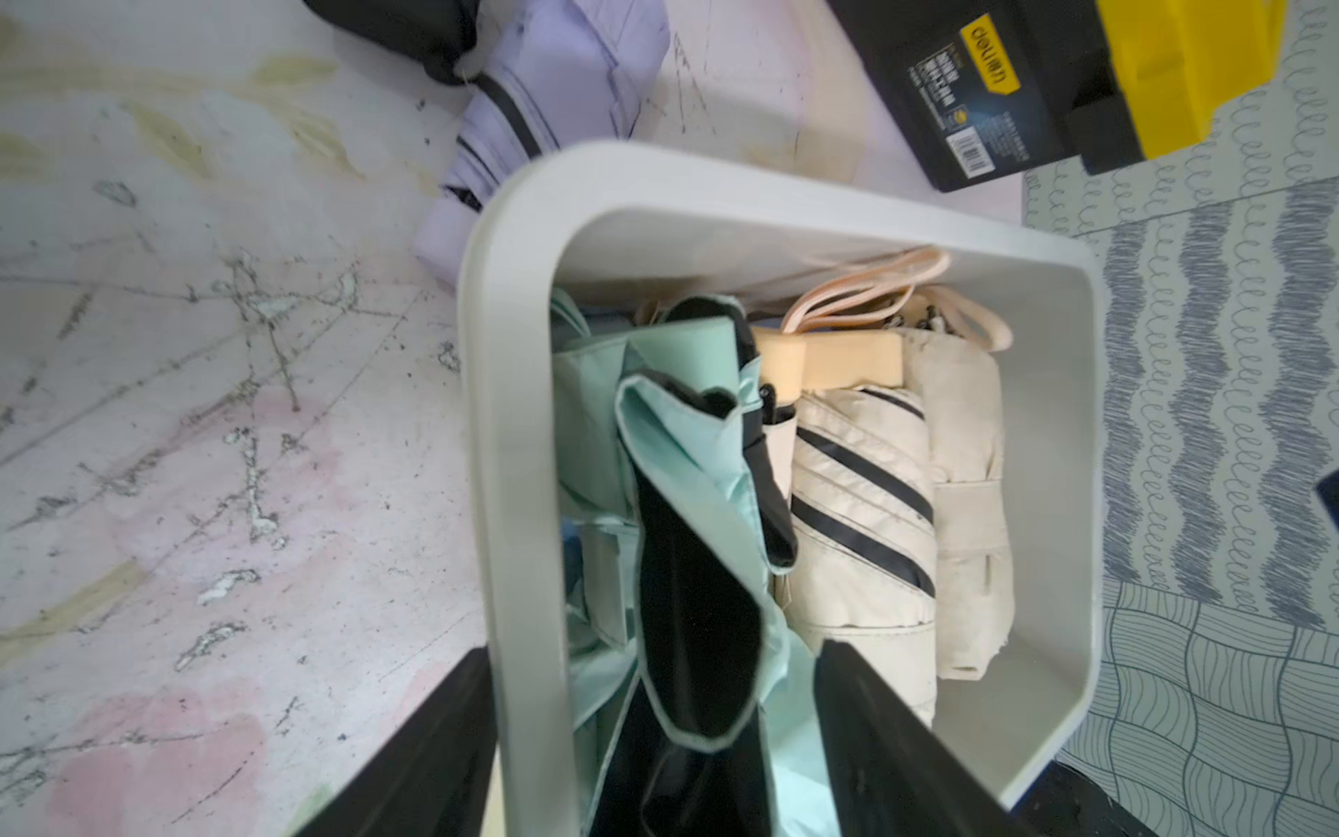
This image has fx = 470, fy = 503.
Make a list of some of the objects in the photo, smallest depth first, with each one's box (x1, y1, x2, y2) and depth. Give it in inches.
white plastic bin: [459, 144, 1103, 837]; 3.6 in
beige folded umbrella: [777, 387, 937, 725]; 7.4 in
lavender folded umbrella: [414, 0, 670, 286]; 7.4 in
beige folded umbrella: [900, 329, 1015, 680]; 8.2 in
black and yellow box: [828, 0, 1287, 191]; 12.8 in

